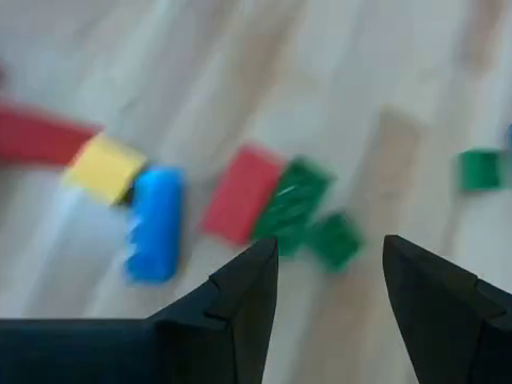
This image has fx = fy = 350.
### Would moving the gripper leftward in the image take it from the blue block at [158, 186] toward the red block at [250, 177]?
no

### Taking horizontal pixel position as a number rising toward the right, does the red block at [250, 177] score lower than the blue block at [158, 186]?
no

